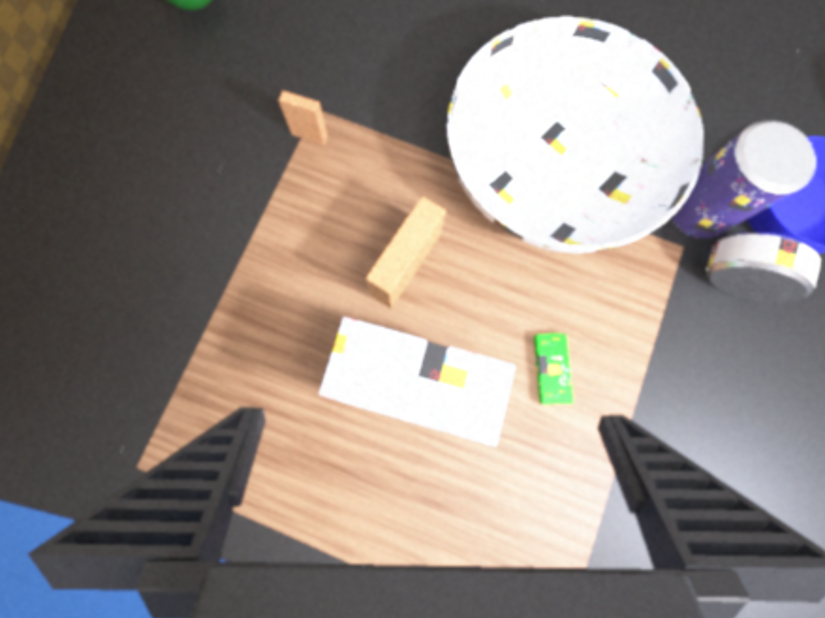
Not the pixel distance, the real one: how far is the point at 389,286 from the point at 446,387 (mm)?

103

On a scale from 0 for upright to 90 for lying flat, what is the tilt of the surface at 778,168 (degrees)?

90

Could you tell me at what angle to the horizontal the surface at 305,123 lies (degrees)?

90

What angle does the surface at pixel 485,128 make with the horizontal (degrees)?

33

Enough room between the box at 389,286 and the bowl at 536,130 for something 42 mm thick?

No.

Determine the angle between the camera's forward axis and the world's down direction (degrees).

11

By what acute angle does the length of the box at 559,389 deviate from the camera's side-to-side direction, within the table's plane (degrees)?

88

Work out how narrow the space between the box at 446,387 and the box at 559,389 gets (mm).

41

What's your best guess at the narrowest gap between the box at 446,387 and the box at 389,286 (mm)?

34

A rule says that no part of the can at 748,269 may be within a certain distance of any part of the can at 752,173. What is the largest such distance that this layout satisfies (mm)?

13

